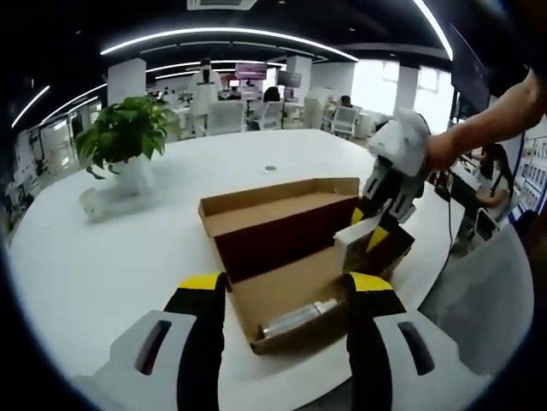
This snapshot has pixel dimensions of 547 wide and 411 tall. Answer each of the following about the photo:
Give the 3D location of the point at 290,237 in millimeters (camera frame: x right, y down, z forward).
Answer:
(15, 66, 305)

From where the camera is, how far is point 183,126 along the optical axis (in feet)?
9.88

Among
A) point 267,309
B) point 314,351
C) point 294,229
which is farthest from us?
point 294,229

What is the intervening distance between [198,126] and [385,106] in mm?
4862

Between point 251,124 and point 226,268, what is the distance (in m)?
2.72

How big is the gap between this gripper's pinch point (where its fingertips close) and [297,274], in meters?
0.18

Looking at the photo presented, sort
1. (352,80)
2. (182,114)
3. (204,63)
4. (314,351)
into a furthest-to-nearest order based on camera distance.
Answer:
1. (352,80)
2. (182,114)
3. (204,63)
4. (314,351)

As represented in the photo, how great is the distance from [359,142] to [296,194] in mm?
4431

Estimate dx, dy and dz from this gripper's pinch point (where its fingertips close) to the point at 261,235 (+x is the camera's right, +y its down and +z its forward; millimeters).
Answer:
(-28, 7, 151)

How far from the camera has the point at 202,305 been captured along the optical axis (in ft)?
0.23

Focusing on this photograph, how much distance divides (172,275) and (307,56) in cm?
733.8

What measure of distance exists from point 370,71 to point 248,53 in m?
4.21

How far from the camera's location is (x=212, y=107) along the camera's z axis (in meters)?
1.83

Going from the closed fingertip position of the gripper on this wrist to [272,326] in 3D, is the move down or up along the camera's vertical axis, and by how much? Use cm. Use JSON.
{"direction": "down", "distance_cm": 11.1}

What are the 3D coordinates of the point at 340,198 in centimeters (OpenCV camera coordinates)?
(11.8, -0.1, 35.1)

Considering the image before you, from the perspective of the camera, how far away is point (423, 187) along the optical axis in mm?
192

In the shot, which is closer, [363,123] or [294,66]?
[363,123]

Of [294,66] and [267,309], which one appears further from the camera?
[294,66]

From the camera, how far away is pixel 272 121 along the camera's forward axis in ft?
9.20

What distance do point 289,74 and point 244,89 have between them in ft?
3.57

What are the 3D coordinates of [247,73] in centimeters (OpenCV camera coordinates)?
(-61.8, -226.8, 267.4)

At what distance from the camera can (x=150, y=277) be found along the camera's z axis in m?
0.24

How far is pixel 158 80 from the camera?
4.39 meters

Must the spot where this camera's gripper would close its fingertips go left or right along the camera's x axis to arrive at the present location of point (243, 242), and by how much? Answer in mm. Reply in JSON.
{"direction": "left", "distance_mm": 55}

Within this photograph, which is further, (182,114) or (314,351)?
(182,114)

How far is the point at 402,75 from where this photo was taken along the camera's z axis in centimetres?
332.2

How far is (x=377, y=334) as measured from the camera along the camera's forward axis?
4.8cm
